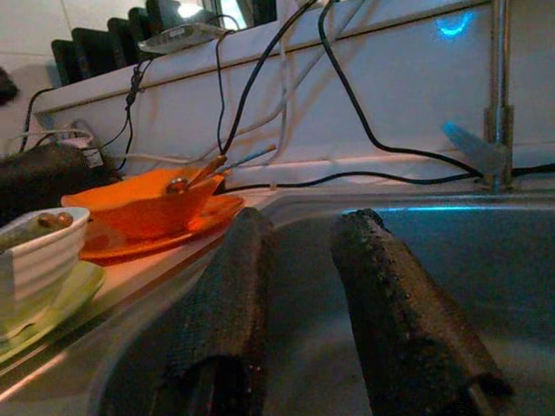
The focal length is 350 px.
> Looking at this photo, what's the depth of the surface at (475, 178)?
Approx. 41 cm
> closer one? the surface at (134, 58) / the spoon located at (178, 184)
The spoon located at (178, 184)
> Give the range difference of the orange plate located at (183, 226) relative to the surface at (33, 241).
Approx. 21 cm
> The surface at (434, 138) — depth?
Approx. 44 cm
